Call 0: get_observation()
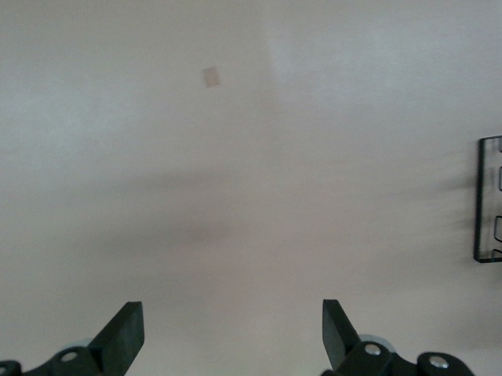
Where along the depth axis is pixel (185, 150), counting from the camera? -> The distance between the lens and pixel (185, 150) is 531 millimeters.
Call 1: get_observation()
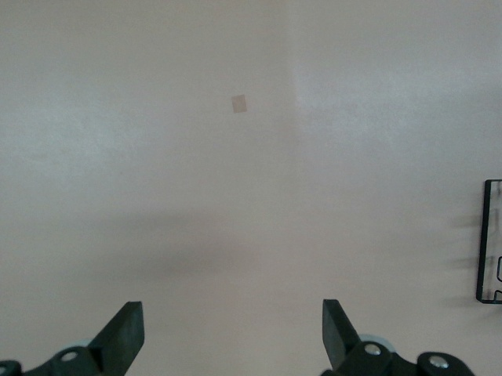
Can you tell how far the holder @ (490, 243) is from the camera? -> Along the camera's viewing axis, the holder @ (490, 243) is 548 millimeters out.
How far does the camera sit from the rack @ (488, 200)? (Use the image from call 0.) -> The depth of the rack @ (488, 200) is 530 millimeters.
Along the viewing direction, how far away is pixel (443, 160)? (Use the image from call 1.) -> Measured from the camera, pixel (443, 160) is 535 millimeters away.
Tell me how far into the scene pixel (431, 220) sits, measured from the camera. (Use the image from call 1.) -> Looking through the camera, pixel (431, 220) is about 548 millimeters away.
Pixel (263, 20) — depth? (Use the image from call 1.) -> The camera's distance to pixel (263, 20) comes out to 521 millimeters.
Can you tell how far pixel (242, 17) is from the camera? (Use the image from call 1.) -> The scene depth at pixel (242, 17) is 522 millimeters.
